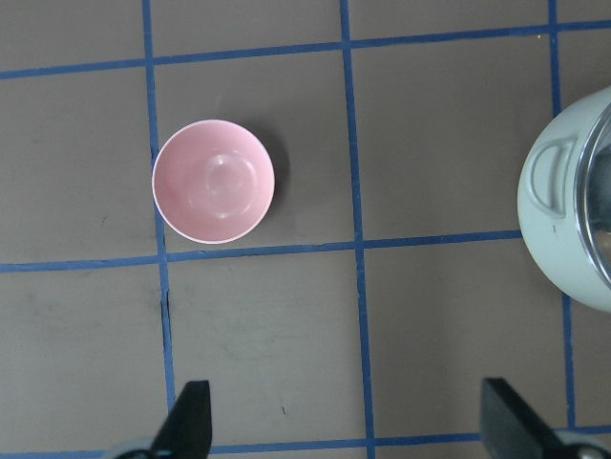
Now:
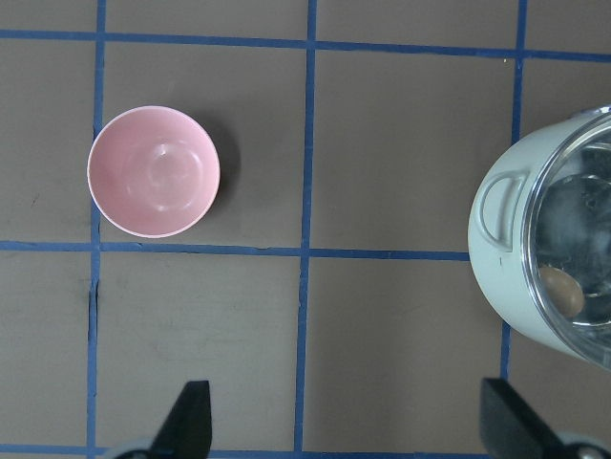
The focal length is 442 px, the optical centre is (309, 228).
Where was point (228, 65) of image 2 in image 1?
[269, 74]
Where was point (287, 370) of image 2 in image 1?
[353, 360]
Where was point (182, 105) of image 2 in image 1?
[231, 117]
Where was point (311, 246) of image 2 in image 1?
[365, 238]
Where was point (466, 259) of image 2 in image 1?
[518, 236]
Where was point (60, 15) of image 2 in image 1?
[110, 47]
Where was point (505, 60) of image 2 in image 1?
[539, 36]
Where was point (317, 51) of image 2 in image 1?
[352, 50]
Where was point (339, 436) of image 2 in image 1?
[410, 420]
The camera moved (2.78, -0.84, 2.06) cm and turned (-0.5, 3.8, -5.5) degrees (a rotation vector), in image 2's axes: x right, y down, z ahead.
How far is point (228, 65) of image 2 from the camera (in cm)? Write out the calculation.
Same point in image 1: (269, 74)
Lens distortion: small
Corrected for the turn = (269, 74) rotated by (0.5, -3.8, 5.5) degrees = (254, 64)
Shift in x = 254 - 228 = 26 px
Pixels from centre = 254 - 309 = -55 px
Depth = (focal length * move right - pixels from centre * move ahead) / shift = (442 * 2.78 - (-55) * 2.06) / 26 = (1228.76 - (-113.3)) / 26 = 1342.06 / 26 = 51.6 cm
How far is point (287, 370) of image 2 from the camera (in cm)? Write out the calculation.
Same point in image 1: (353, 360)
Lens distortion: small
Corrected for the turn = (353, 360) rotated by (0.5, -3.8, 5.5) degrees = (311, 358)
Shift in x = 311 - 287 = 24 px
Pixels from centre = 311 - 309 = 2 px
Depth = (focal length * move right - pixels from centre * move ahead) / shift = (442 * 2.78 - 2 * 2.06) / 24 = (1228.76 - 4.12) / 24 = 1224.64 / 24 = 51.0 cm
